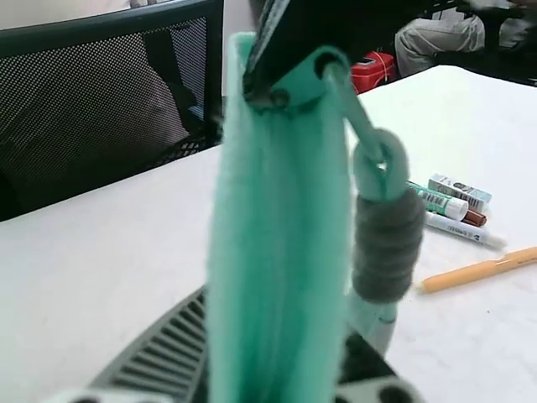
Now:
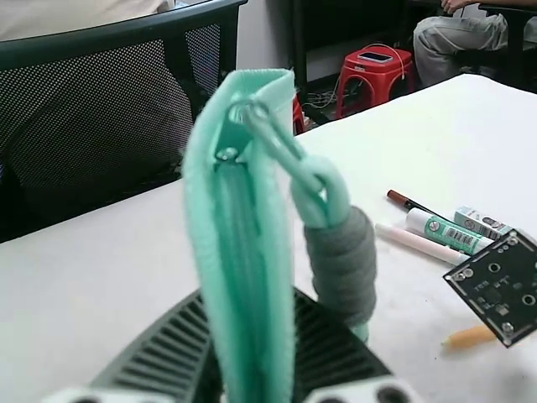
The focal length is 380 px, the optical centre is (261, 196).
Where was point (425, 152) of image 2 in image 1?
[405, 133]
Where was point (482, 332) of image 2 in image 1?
[453, 277]
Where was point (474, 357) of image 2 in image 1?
[446, 298]
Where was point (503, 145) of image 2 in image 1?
[477, 125]
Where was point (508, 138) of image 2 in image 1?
[483, 119]
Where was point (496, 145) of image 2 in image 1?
[471, 125]
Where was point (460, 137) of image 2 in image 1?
[437, 120]
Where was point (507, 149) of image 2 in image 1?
[481, 127]
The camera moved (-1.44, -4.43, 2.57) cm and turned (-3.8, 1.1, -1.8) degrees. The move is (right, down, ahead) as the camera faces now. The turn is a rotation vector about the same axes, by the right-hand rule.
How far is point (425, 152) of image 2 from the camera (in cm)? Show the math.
Same point in image 1: (405, 133)
Lens distortion: small
Without the rotation = (405, 133) rotated by (3.8, -1.1, 1.8) degrees = (401, 112)
Shift in y = 112 - 152 = -40 px
Pixels from centre = 112 - 196 = -84 px
Depth = (focal length · move down - pixels from centre · move ahead) / shift = (380 · (-4.43) - (-84) · 2.57) / (-40) = (-1683.4 - (-215.88)) / (-40) = -1467.52 / (-40) = 36.7 cm
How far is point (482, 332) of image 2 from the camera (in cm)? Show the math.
Same point in image 1: (453, 277)
Lens distortion: small
Without the rotation = (453, 277) rotated by (3.8, -1.1, 1.8) degrees = (439, 256)
Shift in y = 256 - 332 = -76 px
Pixels from centre = 256 - 196 = 60 px
Depth = (focal length · move down - pixels from centre · move ahead) / shift = (380 · (-4.43) - 60 · 2.57) / (-76) = (-1683.4 - 154.2) / (-76) = -1837.6 / (-76) = 24.2 cm
